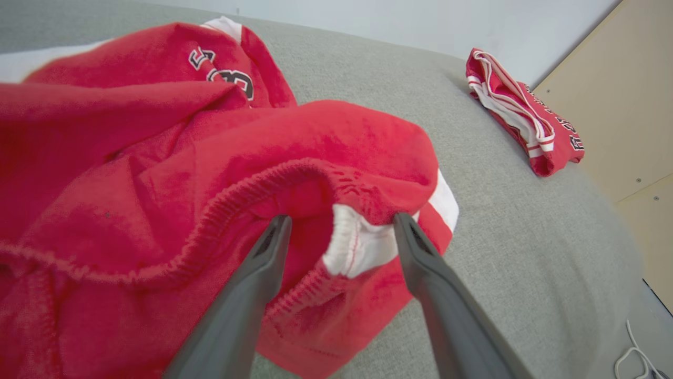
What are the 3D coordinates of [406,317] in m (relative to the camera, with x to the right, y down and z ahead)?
(0.038, 0.071, 0.135)

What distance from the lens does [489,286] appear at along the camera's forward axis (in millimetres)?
169

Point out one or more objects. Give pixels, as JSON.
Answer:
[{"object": "elastic waistband", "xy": [253, 195]}]

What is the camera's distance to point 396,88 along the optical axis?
0.275 meters

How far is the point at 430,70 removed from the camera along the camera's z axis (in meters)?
0.359

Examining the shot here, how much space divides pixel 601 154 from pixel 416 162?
1.204 meters

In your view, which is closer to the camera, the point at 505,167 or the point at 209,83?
the point at 209,83

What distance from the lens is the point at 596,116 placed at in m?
0.882

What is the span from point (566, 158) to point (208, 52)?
0.403 metres

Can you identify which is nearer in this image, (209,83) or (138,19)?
(209,83)

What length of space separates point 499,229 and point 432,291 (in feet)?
0.558

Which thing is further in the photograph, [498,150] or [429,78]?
[429,78]

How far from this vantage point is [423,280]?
0.074m

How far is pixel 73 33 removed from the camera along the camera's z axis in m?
0.174

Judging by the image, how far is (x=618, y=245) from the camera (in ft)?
0.985

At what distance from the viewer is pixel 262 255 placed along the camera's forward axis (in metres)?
0.080

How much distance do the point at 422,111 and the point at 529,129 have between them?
139 millimetres

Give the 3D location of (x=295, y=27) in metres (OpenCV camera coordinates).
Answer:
(-0.047, -0.189, 0.309)
